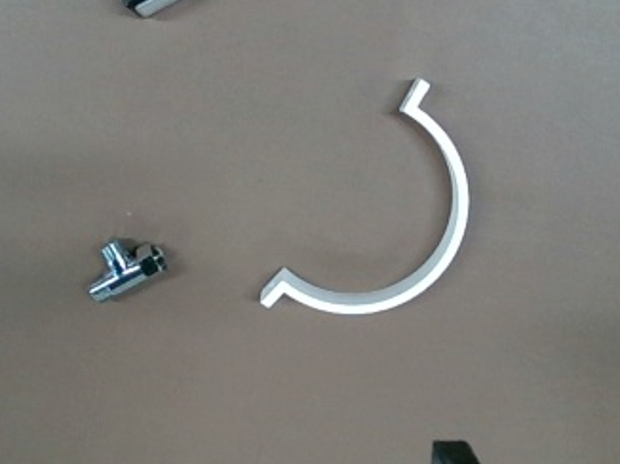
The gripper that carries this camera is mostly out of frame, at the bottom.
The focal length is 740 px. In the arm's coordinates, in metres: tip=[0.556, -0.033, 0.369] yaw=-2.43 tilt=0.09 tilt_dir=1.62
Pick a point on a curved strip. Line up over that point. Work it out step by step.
Curved strip: pixel (290, 286)
Spot straight below the gripper: (279, 184)
Offset right in the picture ≈ 0.007 m
Offset up in the picture ≈ -0.072 m
Picture right, in the arm's axes = (cos(yaw), sin(yaw)) = (cos(-2.43), sin(-2.43)) = (-0.757, -0.653)
Picture up, in the arm's axes = (-sin(yaw), cos(yaw)) = (0.653, -0.757)
Move = offset right × picture right + offset up × picture up = 0.007 × (-0.757, -0.653) + (-0.072) × (0.653, -0.757) = (-0.052, 0.050) m
New position = tip + move = (0.556, -0.033) + (-0.052, 0.050) = (0.504, 0.017) m
Distance to move = √((-0.052)² + 0.050²) = 0.072 m
Already lined up (within 0.02 m)? 0.072 ≥ 0.02, so no
